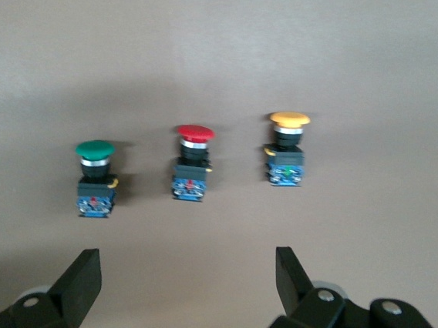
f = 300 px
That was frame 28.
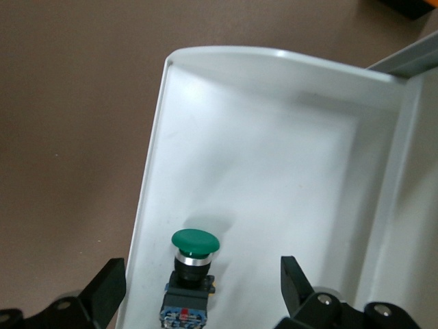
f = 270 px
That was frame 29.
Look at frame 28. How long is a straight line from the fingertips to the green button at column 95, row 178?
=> around 182 millimeters
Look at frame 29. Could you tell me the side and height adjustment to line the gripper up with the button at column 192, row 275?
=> left 10 millimeters, then down 28 millimeters
